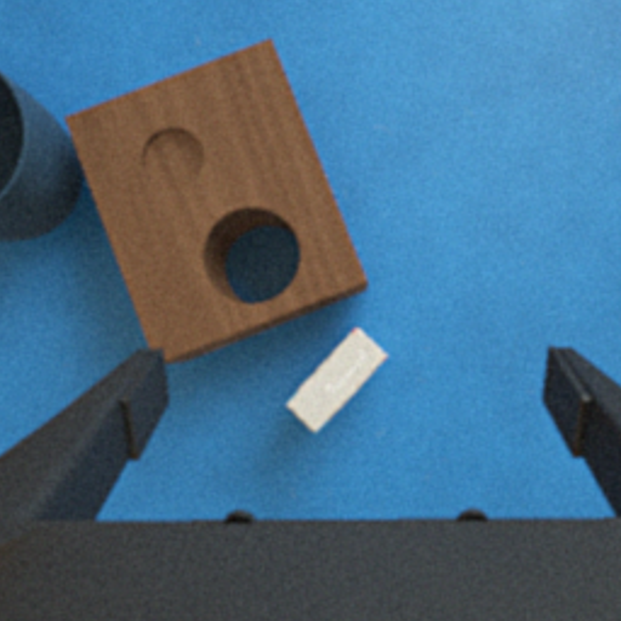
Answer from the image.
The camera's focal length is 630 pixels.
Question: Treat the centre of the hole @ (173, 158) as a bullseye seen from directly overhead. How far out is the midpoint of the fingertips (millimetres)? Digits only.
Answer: 117

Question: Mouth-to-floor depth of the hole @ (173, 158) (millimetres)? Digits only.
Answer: 4

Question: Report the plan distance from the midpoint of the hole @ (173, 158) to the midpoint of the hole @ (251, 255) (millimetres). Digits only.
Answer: 54

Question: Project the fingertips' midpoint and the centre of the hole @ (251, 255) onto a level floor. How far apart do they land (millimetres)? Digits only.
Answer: 64

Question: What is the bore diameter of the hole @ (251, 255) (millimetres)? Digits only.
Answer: 41

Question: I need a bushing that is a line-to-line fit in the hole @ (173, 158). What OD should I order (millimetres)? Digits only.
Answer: 27

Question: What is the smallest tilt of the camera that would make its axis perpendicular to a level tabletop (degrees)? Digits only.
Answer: 6

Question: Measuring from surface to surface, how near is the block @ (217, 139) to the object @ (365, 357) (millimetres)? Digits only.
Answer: 16

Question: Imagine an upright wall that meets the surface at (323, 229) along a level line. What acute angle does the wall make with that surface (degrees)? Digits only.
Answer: 90

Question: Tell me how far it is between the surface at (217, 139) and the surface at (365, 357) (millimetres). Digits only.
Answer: 113

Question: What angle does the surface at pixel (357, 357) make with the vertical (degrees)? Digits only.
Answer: 90

